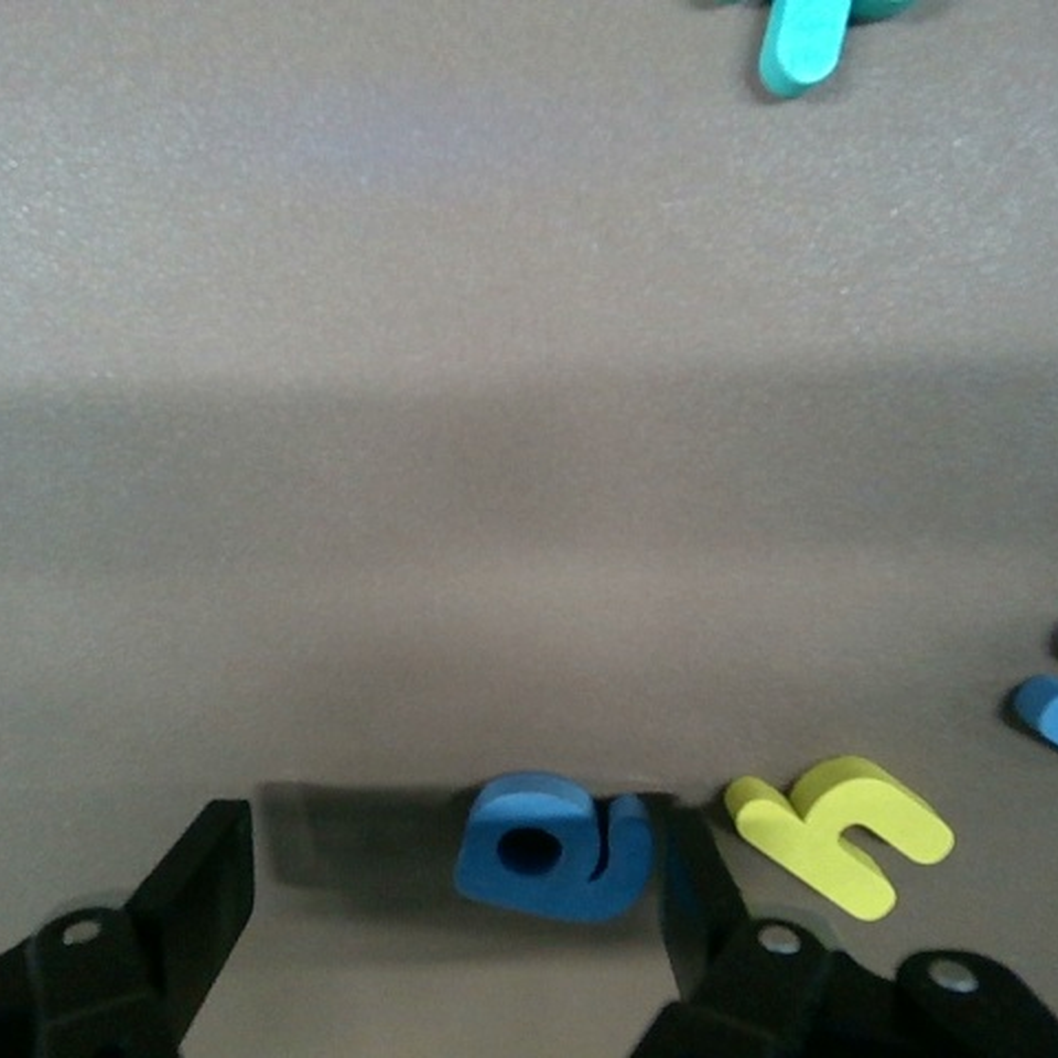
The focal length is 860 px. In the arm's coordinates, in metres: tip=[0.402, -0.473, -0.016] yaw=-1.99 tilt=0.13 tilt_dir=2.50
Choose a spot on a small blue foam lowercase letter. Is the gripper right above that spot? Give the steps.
Small blue foam lowercase letter: pixel (552, 843)
Spot straight below the gripper: (455, 861)
Offset right in the picture ≈ 0.018 m
Offset up in the picture ≈ 0.011 m
Picture right, in the arm's axes = (cos(yaw), sin(yaw)) = (cos(-1.99), sin(-1.99)) = (-0.407, -0.913)
Picture up, in the arm's axes = (-sin(yaw), cos(yaw)) = (0.913, -0.407)
Move = offset right × picture right + offset up × picture up = 0.018 × (-0.407, -0.913) + 0.011 × (0.913, -0.407) = (0.003, -0.021) m
New position = tip + move = (0.402, -0.473) + (0.003, -0.021) = (0.405, -0.494) m
Distance to move = √(0.003² + (-0.021)²) = 0.021 m
Lined up (within 0.02 m)? 0.021 ≥ 0.02, so no
